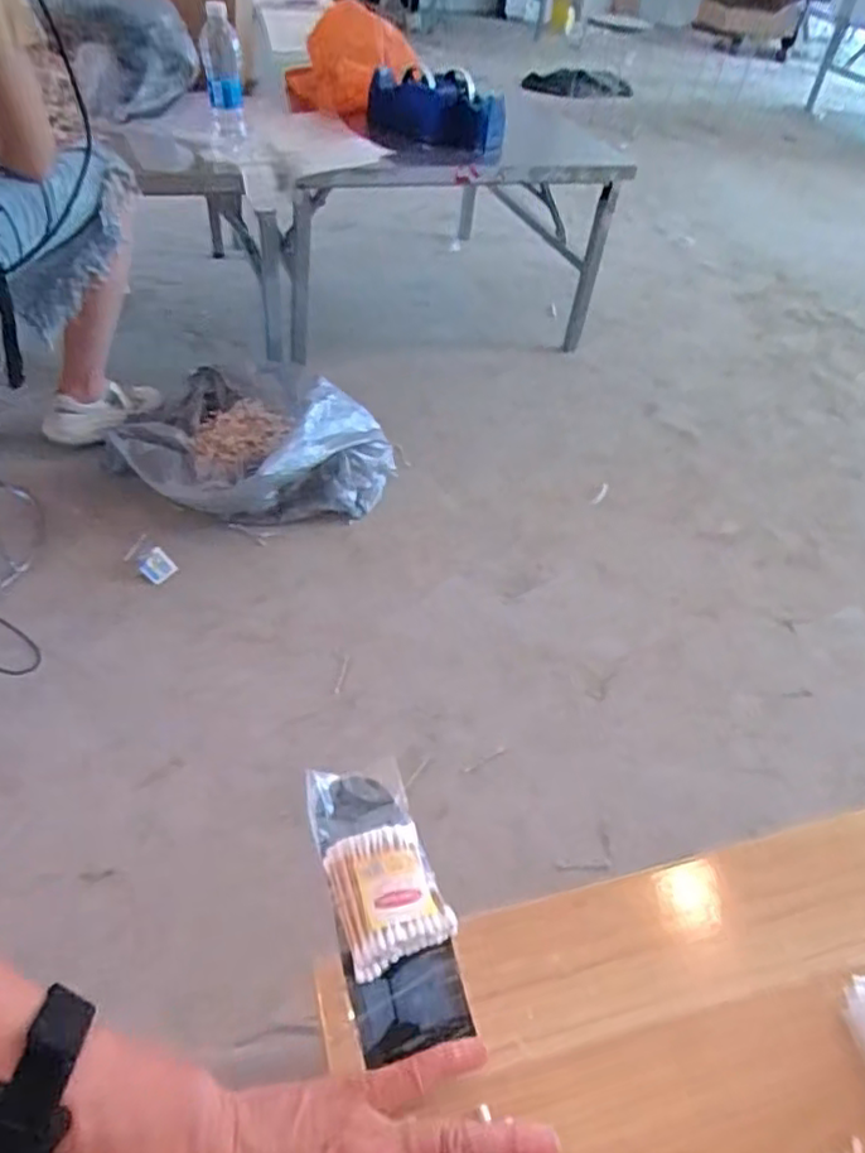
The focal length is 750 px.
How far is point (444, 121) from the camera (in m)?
1.529
